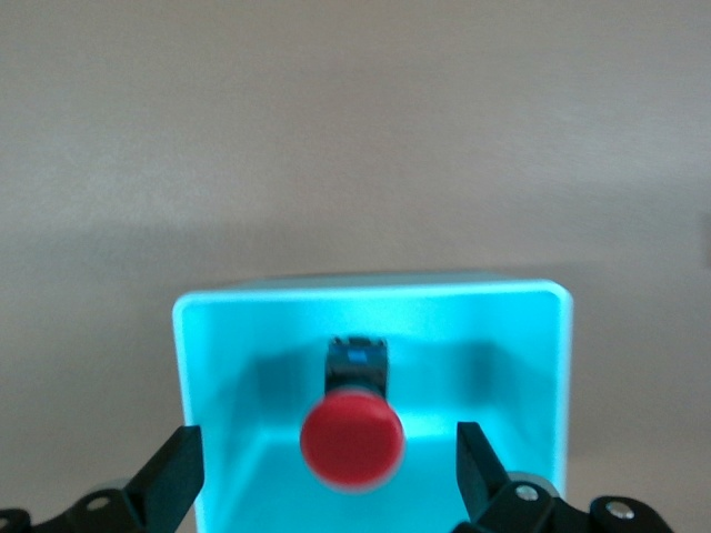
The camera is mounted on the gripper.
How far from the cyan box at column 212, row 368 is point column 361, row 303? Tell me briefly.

Around 8.0 cm, point to point.

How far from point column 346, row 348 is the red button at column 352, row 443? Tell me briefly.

Around 5.8 cm, point to point.

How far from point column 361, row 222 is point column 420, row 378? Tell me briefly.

Around 8.8 cm, point to point.

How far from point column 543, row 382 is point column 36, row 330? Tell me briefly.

Around 25.6 cm, point to point.

